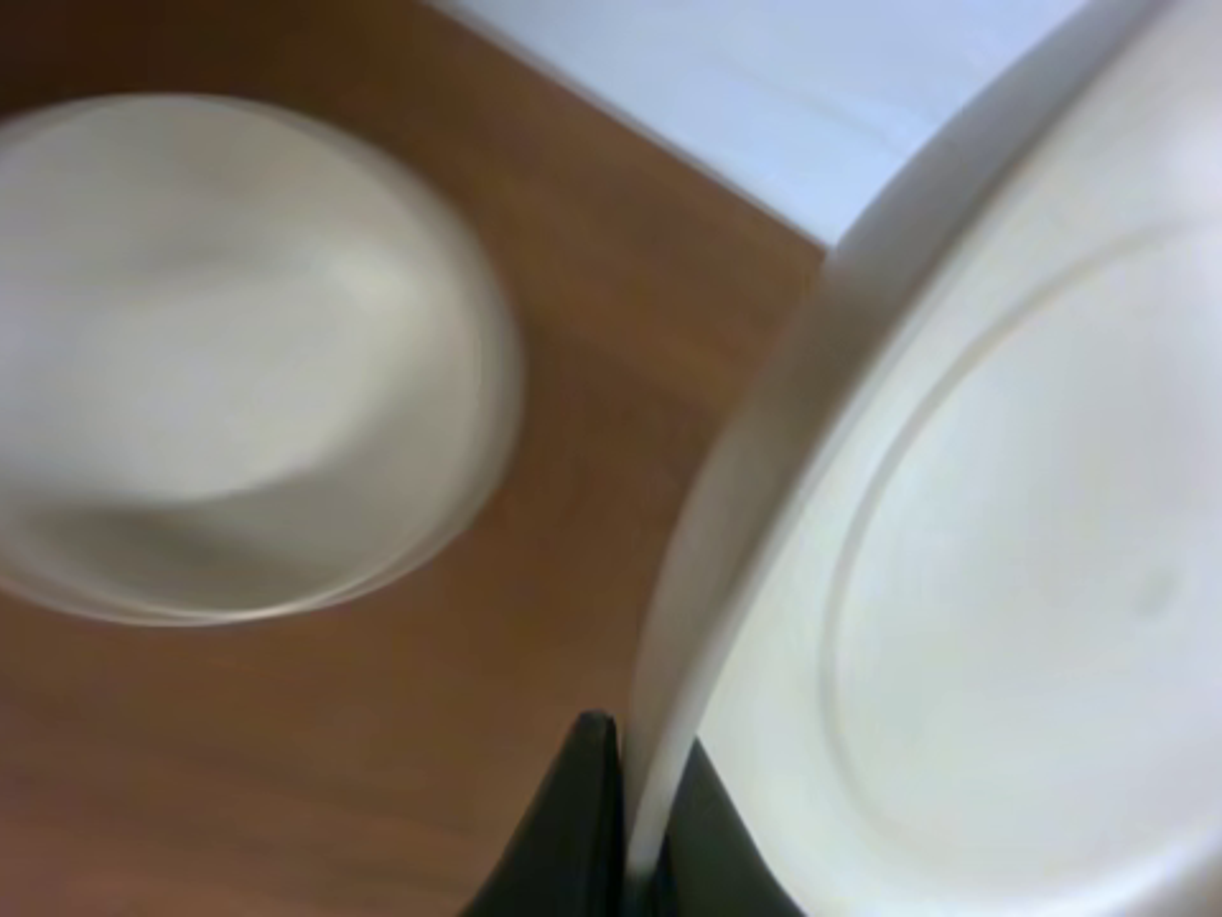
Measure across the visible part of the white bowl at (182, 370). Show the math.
Actual size ~ 20.3 cm
Edges: (180, 98), (180, 622)
Apparent size = 622 - 98 = 524 px
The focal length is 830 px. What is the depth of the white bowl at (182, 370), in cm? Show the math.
Distance = focal length * actual size / apparent size = 830 * 20.3 / 524 = 32.2 cm
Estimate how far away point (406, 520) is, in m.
0.341
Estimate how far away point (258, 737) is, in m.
0.314
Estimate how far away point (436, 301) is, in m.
0.372
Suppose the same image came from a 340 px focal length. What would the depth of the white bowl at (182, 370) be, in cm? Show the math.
Distance = focal length * actual size / apparent size = 340 * 20.3 / 524 = 13.2 cm
